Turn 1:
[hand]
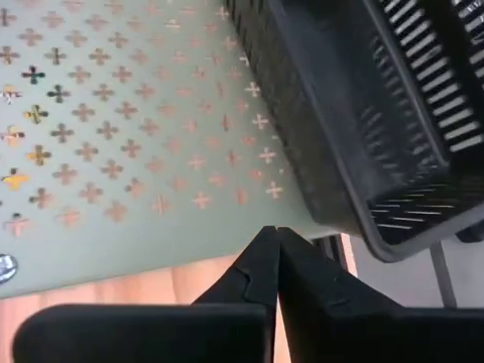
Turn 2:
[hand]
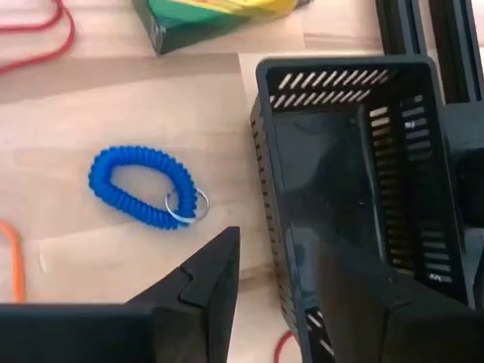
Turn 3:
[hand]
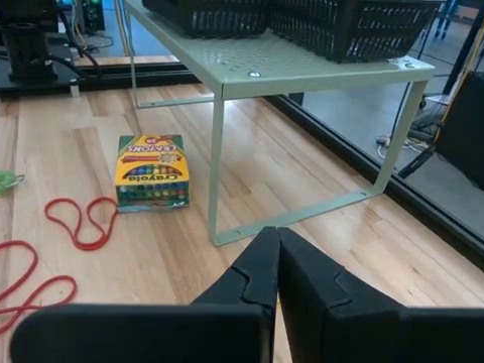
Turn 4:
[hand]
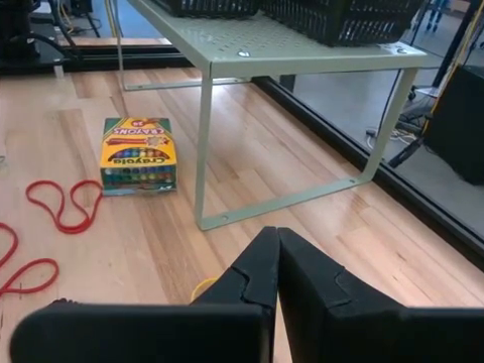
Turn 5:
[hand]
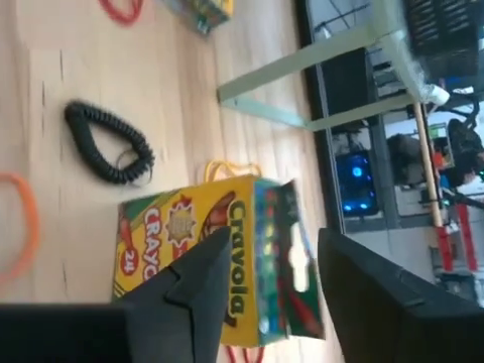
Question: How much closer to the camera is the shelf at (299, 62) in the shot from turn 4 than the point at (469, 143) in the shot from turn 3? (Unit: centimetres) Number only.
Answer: 176.8

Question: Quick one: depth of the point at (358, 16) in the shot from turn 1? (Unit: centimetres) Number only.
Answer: 17.8

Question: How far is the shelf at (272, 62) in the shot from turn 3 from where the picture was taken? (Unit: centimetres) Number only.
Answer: 27.3

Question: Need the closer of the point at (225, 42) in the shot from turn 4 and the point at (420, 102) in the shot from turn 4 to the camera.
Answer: point at (225, 42) in the shot from turn 4

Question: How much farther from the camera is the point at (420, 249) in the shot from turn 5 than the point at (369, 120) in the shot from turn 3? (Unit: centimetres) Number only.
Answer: 82.5

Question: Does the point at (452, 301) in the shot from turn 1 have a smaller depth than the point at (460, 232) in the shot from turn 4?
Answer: Nope

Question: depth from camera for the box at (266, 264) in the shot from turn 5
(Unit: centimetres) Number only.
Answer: 14.2

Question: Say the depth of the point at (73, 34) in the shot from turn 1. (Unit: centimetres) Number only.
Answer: 12.9

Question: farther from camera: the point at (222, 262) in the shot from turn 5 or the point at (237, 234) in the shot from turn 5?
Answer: point at (237, 234) in the shot from turn 5

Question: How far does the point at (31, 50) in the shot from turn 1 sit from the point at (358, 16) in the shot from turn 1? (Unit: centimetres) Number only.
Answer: 15.8

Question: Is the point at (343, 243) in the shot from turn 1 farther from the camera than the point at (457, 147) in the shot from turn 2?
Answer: Yep

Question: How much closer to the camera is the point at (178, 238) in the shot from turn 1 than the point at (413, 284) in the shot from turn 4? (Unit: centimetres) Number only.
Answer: 15.7

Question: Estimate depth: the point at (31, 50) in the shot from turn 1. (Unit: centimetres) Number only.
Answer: 12.4

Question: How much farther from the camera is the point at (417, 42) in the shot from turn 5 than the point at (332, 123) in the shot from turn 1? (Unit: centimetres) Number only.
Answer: 15.3

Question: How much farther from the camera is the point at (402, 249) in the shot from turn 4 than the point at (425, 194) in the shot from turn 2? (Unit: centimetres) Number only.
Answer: 11.4

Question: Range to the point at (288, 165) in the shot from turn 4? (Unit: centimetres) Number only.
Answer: 40.5

